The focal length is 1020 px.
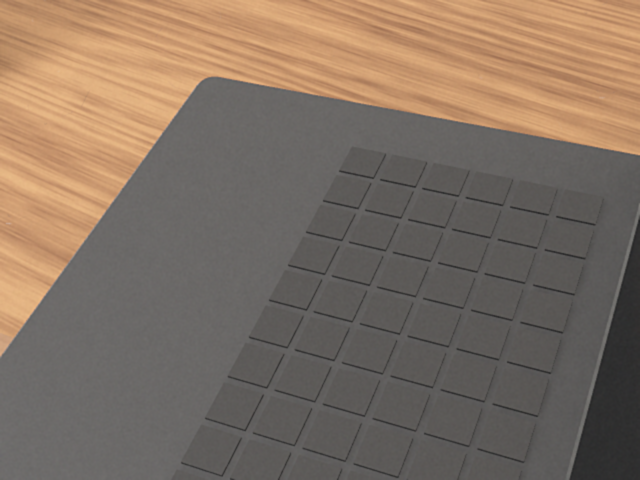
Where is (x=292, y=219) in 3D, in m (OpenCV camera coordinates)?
(-0.012, -0.009, 0.429)

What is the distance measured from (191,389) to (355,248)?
0.294 feet

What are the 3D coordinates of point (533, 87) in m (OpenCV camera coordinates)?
(0.103, -0.074, 0.493)

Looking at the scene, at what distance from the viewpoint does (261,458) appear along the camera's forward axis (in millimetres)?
352

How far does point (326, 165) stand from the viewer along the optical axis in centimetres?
44.9

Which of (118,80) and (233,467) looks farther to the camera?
(118,80)

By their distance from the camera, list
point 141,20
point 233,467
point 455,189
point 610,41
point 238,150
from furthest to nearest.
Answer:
point 141,20, point 610,41, point 238,150, point 455,189, point 233,467

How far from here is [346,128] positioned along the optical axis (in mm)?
465

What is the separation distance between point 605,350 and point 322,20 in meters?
0.265

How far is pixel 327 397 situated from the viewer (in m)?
0.366

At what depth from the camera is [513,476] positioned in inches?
13.31

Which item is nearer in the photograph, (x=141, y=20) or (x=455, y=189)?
(x=455, y=189)

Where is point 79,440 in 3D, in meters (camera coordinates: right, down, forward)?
(-0.086, 0.072, 0.365)

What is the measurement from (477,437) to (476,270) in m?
0.075

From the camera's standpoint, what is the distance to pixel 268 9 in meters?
0.558

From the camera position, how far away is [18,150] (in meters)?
0.497

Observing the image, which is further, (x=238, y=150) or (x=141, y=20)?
(x=141, y=20)

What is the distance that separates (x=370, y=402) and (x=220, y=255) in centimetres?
9.6

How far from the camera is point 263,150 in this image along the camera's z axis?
0.460 metres

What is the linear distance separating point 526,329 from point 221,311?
117mm

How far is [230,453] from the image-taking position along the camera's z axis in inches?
13.95

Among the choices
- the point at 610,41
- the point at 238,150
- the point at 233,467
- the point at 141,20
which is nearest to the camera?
the point at 233,467

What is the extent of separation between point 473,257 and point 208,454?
0.130 metres
